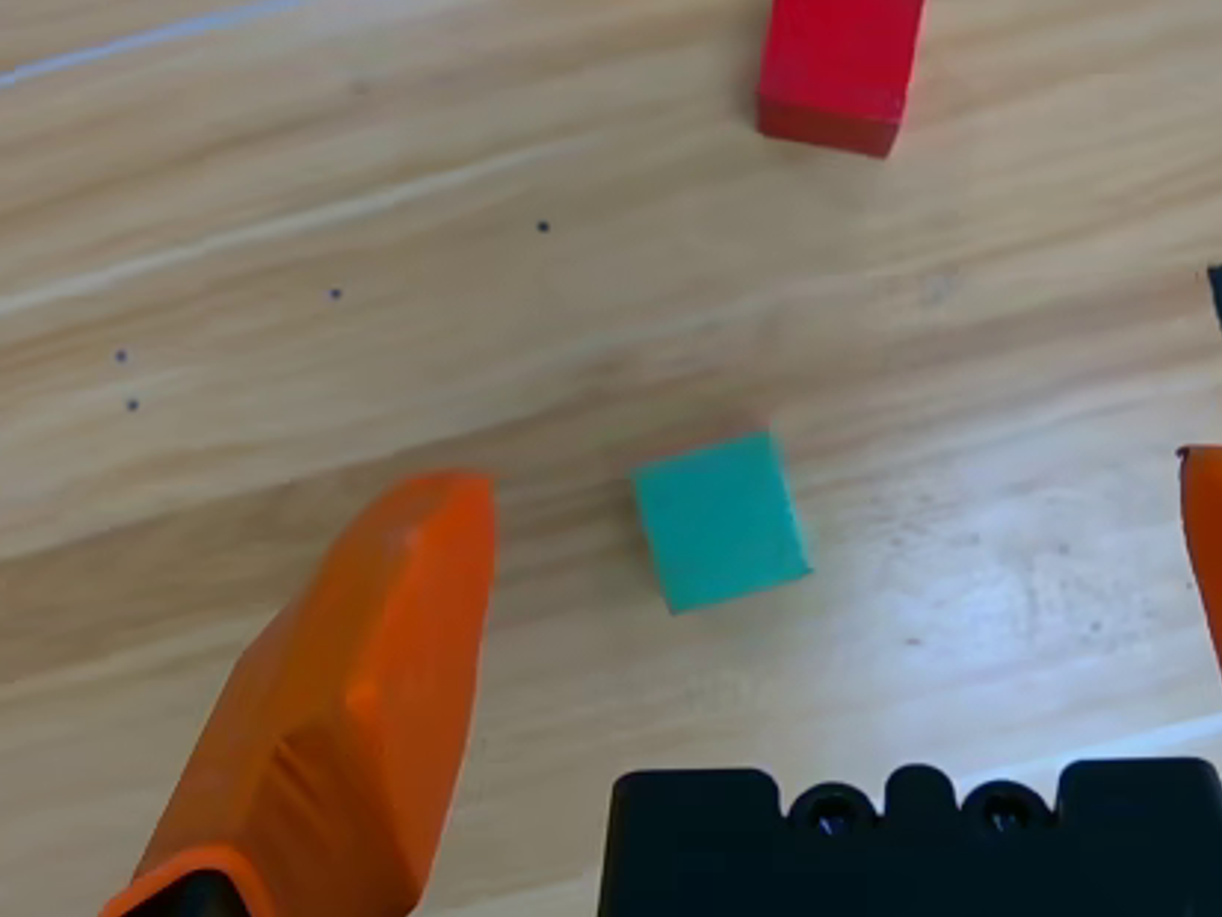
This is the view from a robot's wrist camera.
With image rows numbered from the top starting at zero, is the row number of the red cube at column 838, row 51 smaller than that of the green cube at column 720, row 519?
Yes.
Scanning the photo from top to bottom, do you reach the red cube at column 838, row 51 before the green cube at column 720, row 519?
Yes.
